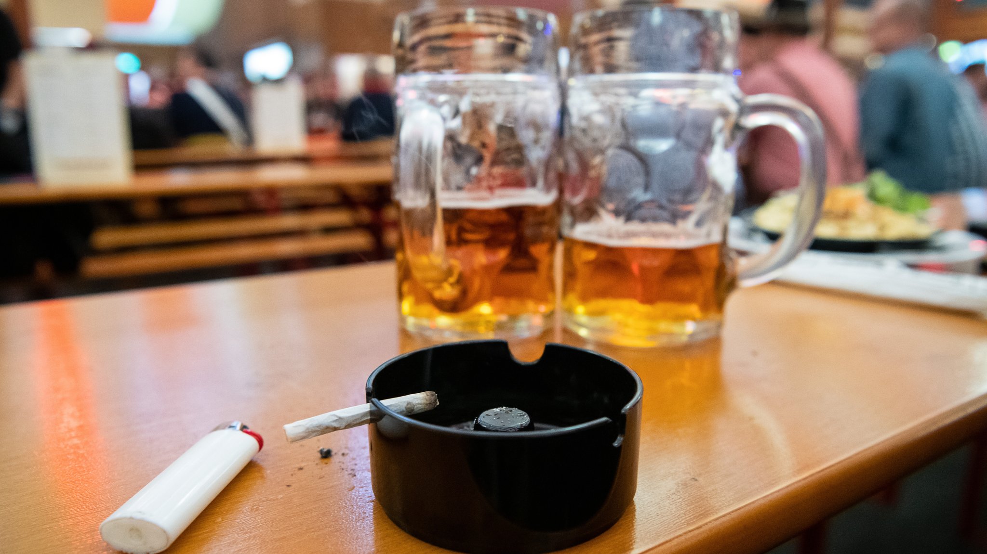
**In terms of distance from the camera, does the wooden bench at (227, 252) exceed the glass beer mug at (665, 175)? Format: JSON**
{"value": true}

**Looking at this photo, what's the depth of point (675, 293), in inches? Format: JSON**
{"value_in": 22.1}

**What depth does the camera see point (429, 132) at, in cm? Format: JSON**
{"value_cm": 53.6}

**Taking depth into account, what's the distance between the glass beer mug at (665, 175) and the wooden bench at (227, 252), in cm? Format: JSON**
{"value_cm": 137.6}

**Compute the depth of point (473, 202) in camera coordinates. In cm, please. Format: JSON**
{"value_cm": 55.2}

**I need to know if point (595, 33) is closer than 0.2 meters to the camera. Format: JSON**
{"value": false}

